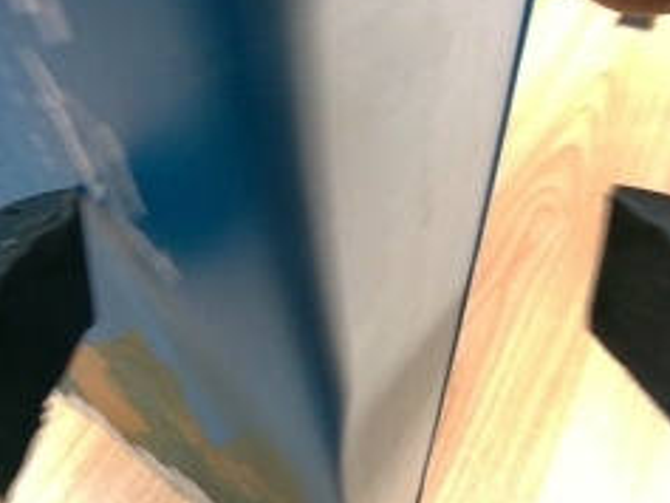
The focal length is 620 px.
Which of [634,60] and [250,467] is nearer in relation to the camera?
[250,467]

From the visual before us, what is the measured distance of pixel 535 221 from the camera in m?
0.28

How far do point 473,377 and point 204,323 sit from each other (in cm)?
14.1

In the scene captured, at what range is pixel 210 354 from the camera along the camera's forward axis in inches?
4.34

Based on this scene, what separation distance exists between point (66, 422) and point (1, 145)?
5.32 inches

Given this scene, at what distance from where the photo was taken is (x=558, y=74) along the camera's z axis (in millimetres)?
354

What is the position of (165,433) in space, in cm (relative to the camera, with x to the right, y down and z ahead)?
(-4.5, 4.9, 16.2)

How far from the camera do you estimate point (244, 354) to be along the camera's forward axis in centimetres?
10.2

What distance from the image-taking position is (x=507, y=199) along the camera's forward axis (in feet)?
0.93

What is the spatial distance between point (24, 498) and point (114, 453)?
3.0 centimetres

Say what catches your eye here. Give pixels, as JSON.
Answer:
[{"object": "page block", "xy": [397, 151]}]

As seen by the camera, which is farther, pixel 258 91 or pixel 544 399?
pixel 544 399

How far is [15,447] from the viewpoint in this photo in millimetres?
71

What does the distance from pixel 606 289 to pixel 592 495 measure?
12.6cm

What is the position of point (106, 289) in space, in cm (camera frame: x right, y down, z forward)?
(-4.3, 0.7, 11.3)

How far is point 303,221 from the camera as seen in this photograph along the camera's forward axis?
0.07m

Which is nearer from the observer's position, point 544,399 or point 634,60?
point 544,399

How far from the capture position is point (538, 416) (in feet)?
0.70
